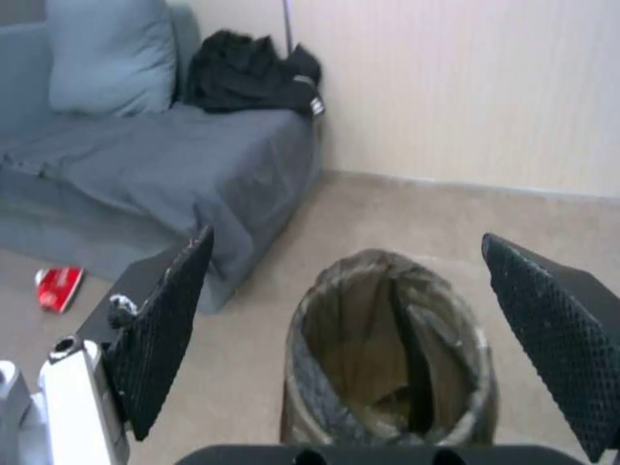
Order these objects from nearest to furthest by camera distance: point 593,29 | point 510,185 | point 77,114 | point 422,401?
point 422,401 < point 593,29 < point 510,185 < point 77,114

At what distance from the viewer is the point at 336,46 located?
121.2cm

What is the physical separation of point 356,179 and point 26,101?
1424 mm

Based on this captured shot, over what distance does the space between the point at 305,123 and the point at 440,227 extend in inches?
20.65

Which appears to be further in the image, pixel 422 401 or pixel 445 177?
pixel 445 177

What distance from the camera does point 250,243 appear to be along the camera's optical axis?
0.77 meters

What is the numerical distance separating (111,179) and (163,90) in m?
0.55

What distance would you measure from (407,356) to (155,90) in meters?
1.16

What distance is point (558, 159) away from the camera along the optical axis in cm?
107.4

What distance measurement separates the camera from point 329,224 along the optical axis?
1117mm

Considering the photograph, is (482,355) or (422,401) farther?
(422,401)

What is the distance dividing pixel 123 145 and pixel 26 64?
81.4 centimetres

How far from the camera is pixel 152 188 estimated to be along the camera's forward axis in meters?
0.73

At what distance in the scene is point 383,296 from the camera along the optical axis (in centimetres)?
49.9

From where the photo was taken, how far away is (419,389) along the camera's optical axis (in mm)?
518

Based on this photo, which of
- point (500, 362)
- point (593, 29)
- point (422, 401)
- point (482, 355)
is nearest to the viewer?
point (482, 355)

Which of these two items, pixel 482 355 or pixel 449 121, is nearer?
pixel 482 355

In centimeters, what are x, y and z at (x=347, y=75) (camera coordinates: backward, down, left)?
(-123.6, -46.8, -14.1)

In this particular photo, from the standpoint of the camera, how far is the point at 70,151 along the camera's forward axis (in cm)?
95.2

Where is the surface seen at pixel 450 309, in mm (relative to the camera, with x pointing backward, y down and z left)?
(-435, 77, -191)

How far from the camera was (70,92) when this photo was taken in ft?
4.20

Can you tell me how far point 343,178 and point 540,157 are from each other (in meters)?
0.70

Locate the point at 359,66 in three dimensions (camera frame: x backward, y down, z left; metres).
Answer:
(-1.210, -0.482, -0.185)
